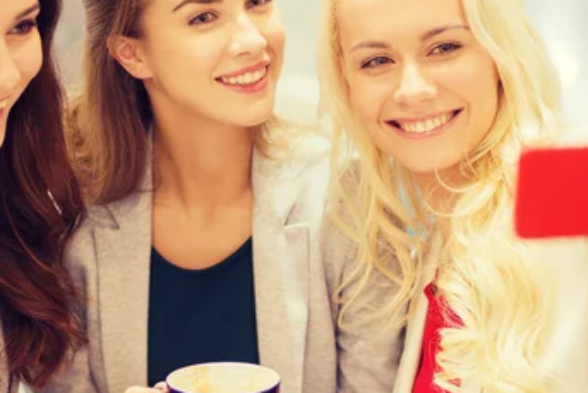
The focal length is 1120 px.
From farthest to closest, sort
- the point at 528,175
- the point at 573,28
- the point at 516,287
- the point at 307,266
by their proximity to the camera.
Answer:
the point at 573,28
the point at 307,266
the point at 516,287
the point at 528,175

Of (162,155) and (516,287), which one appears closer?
(516,287)

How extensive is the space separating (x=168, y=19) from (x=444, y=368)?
654 mm

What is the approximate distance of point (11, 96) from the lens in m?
1.42

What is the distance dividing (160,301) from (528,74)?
641 mm

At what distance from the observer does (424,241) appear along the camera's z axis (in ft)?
5.30

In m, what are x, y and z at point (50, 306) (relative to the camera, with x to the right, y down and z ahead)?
(-0.34, 0.15, 1.55)

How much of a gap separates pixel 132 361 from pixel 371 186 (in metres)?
0.44

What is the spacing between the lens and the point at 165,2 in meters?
1.67

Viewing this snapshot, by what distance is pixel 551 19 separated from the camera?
4.00m

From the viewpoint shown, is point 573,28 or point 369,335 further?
point 573,28

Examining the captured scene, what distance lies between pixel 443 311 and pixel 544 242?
177mm

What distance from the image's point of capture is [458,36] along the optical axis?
1.51 meters

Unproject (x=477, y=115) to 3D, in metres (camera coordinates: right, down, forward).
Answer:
(0.25, -0.11, 1.53)

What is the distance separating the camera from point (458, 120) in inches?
60.2

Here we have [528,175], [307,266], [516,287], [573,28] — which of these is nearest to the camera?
[528,175]

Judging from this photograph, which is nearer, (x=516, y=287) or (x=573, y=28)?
(x=516, y=287)

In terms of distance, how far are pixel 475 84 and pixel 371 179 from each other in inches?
8.5

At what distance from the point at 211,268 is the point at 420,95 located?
45cm

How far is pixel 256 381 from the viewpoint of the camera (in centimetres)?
127

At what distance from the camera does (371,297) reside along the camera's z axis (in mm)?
1627

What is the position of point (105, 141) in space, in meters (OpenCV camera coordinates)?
(-0.30, -0.09, 1.77)

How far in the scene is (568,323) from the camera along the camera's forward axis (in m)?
1.37
